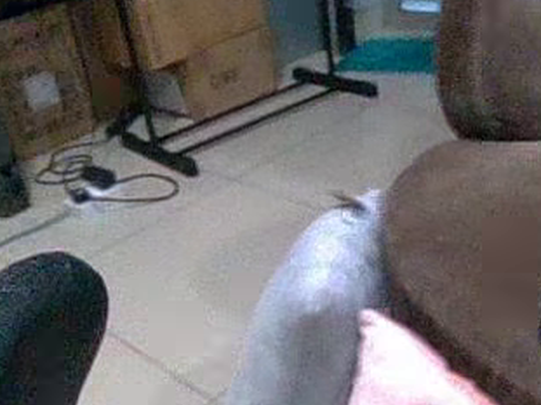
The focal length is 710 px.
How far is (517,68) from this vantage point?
2.675 feet

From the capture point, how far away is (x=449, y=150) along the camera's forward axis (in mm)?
853

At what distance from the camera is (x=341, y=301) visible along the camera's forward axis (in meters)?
0.671

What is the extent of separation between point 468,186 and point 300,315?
0.726 ft

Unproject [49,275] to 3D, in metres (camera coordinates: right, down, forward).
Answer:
(-0.028, 0.009, 0.089)

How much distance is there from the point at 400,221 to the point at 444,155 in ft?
0.461

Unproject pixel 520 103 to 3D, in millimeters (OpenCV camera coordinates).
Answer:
(291, -114, 830)

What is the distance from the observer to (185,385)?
106.8 centimetres

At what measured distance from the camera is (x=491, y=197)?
69.1 centimetres

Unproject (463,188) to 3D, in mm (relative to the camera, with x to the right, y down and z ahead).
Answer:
(198, -13, 731)

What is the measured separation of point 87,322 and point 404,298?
60.8 cm

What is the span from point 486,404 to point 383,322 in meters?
0.124

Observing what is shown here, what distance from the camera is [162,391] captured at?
105.9 centimetres

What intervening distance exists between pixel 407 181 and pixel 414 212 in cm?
8.3

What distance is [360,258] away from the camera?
0.744 m

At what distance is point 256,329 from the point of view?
30.56 inches

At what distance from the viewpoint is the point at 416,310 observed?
2.149 feet
